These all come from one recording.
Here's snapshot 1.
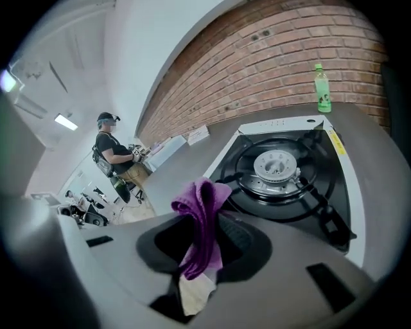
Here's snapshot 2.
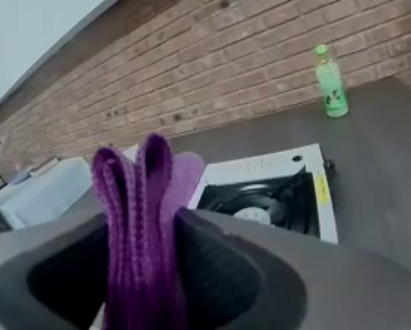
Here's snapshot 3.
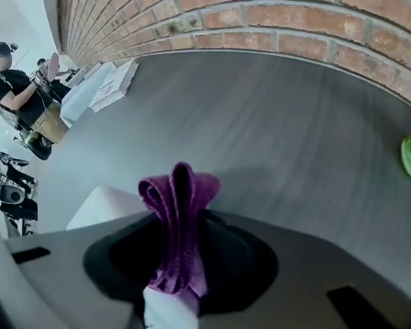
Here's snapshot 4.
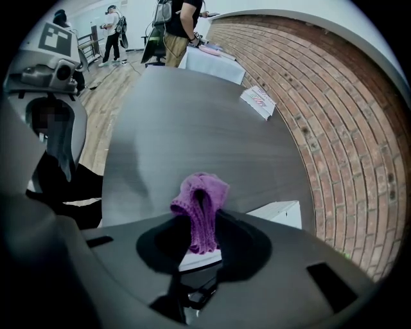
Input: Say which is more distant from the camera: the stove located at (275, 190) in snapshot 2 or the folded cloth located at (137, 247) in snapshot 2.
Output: the stove
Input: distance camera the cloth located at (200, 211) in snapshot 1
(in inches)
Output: 3.5 inches
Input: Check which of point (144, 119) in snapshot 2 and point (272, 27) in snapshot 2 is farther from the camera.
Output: point (144, 119) in snapshot 2
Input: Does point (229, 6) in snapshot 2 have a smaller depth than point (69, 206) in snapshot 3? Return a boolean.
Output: false
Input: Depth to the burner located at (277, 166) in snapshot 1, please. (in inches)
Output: 5.4 inches
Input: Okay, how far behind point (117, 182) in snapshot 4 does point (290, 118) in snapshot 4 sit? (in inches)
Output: 12.4 inches
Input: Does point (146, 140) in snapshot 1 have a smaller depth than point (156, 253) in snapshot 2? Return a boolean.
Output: false
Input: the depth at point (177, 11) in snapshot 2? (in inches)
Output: 28.5 inches
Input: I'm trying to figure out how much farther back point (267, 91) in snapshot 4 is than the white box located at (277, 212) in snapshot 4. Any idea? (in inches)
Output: 17.1 inches
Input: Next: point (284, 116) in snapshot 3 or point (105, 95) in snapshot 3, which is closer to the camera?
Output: point (284, 116) in snapshot 3
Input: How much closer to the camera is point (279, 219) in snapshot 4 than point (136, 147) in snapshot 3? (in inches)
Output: 5.0 inches
